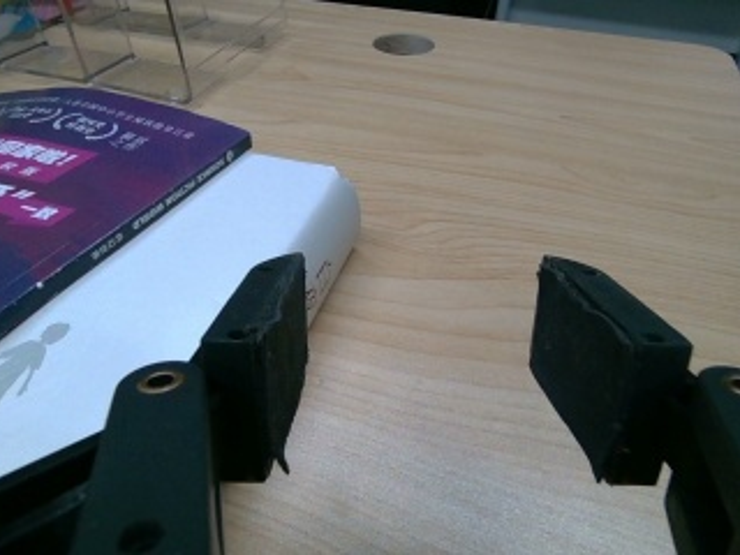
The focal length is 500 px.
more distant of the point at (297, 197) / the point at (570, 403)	the point at (297, 197)
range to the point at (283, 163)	7.8 in
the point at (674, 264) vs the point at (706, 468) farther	the point at (674, 264)
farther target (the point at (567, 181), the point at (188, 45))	the point at (188, 45)
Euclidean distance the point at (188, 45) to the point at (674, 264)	14.7 in
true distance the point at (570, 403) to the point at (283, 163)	5.8 in
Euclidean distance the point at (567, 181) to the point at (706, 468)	8.6 in
